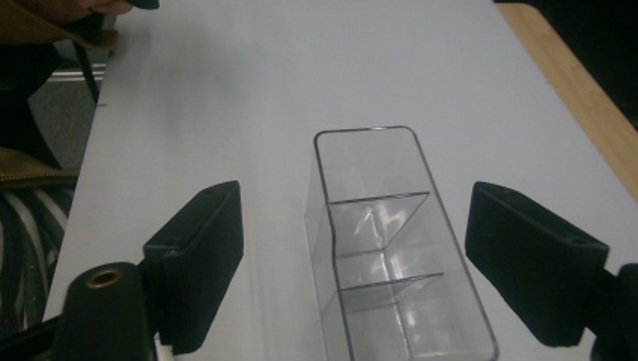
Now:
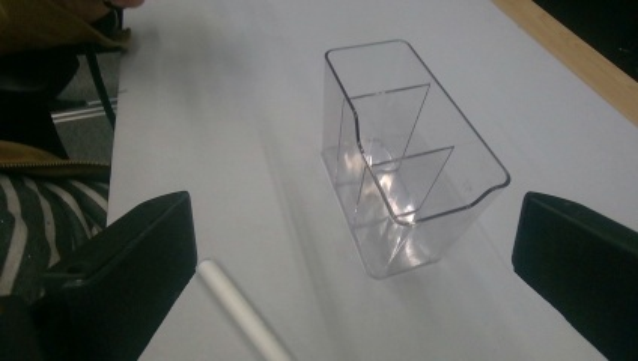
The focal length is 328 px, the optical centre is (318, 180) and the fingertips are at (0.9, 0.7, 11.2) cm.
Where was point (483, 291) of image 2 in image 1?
out of view
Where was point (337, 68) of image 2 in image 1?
[324, 161]
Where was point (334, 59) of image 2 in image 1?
[324, 146]
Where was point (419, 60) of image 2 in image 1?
[420, 155]
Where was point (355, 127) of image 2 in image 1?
[332, 245]
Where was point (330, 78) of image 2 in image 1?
[315, 173]
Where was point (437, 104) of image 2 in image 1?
[431, 219]
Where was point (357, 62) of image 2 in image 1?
[350, 149]
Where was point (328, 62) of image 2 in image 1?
[316, 150]
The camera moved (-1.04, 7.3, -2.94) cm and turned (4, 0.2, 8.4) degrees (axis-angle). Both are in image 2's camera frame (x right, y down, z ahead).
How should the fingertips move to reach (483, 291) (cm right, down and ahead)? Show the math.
In image 1: out of view, so can't triangulate
Depth by eye ≈ 23.5 cm
Right of the camera = (x - centre x) * depth / focal length = (483 - 318) * 23.5 / 328 = 11.8 cm
Down from the camera = (y - centre y) * depth / focal length = (291 - 180) * 23.5 / 328 = 8.0 cm
From the fingertips = (right, down, depth) - fingertips = (11.8, 8.0, 23.5) - (0.9, 0.7, 11.2) = (10.9, 7.3, 12.3) cm
Between the fingers? no
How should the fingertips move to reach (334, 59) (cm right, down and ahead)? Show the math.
In image 1: (324, 146)
Lens distortion: small
Corrected for the turn = (324, 146) rotated by (-4, -0.2, -8.4) degrees = (319, 169)
Disparity in y = 169 - 59 = 110 px
Pixels from centre = 169 - 180 = -11 px
Depth = (focal length * move down - pixels from centre * move ahead) / disparity = (328 * 7.3 - (-11) * (-2.94)) / 110 = (2394.4 - 32.34) / 110 = 2362.06 / 110 = 21.5 cm
Right of the camera = (x - centre x) * depth / focal length = (334 - 318) * 21.5 / 328 = 1.0 cm
Down from the camera = (y - centre y) * depth / focal length = (59 - 180) * 21.5 / 328 = -7.9 cm
From the fingertips = (right, down, depth) - fingertips = (1.0, -7.9, 21.5) - (0.9, 0.7, 11.2) = (0.1, -8.6, 10.3) cm
Between the fingers? no
